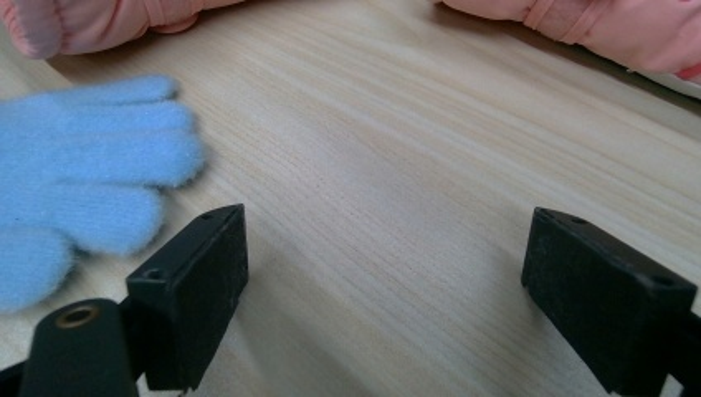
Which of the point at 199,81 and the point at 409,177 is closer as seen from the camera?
the point at 409,177

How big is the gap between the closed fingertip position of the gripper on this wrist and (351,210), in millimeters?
10

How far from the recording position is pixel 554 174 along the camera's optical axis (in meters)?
0.119

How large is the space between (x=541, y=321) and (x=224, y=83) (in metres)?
0.135

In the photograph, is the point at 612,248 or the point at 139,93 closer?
the point at 612,248

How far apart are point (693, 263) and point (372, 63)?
0.405ft

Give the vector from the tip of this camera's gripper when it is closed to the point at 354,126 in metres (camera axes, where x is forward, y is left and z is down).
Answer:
(0.017, 0.007, -0.034)

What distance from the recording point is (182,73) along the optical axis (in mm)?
143

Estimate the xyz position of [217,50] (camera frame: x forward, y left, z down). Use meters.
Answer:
(0.149, 0.055, -0.062)

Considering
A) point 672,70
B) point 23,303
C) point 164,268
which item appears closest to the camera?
point 164,268

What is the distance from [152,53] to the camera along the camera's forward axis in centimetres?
14.8

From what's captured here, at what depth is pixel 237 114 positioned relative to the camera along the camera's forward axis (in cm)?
13.2

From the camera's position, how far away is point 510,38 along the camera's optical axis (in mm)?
152

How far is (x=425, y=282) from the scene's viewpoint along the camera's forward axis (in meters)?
0.102

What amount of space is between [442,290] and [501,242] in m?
0.024

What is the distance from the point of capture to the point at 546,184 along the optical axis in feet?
0.384

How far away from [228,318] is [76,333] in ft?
0.114

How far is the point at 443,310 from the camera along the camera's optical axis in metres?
0.098

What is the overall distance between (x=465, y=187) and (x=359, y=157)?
0.119 feet

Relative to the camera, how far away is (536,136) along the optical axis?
0.415 ft

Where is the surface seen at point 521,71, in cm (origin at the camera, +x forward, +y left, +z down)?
(14.2, -6.9, -5.1)

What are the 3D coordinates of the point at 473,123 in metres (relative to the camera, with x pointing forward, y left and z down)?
(0.130, -0.045, -0.028)

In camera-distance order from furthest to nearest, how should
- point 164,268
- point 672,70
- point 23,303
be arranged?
point 672,70 → point 23,303 → point 164,268

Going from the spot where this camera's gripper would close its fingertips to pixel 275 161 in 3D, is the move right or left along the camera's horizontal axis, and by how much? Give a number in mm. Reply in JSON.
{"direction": "left", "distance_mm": 34}

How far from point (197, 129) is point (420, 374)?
0.107 metres

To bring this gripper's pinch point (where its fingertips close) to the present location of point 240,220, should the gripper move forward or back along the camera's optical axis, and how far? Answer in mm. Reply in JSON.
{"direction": "back", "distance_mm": 26}

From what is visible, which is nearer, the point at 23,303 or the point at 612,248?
the point at 612,248
